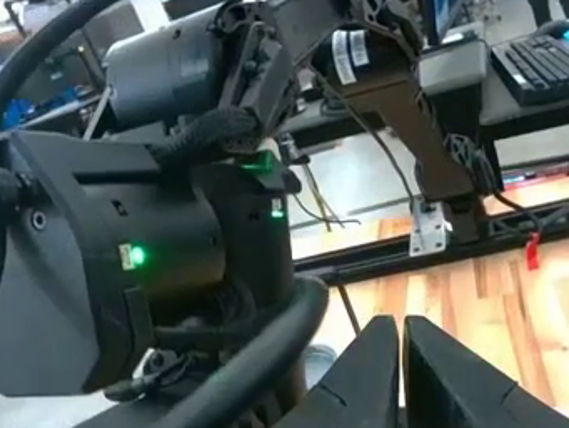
> Tell me how much more distant the surface at (459, 159) is than the surface at (120, 117). Measure in centimetres. Roughly is fine. Tell me briefly.
38 centimetres behind.
> The surface at (55, 271) vs the surface at (104, 159): is the first one farther from the camera?
no
> Please tell me the depth of the surface at (35, 253) as seen from the camera. Measure in centimetres. Roughly is fine. Tell me briefly.
Somewhere near 17 centimetres.
> which one closer to camera, the surface at (349, 29) or the surface at (272, 203)? Tell me briefly.
The nearer one is the surface at (272, 203).
> How long would a straight line from the surface at (55, 271) to the surface at (272, 203) be in centimetres? Roughly is fine. Tell me briefly.
I get 10 centimetres.
> How far does the surface at (35, 253) sit from the surface at (459, 159) in centimetres? Roughly is fine. Tell me briefly.
Looks like 55 centimetres.
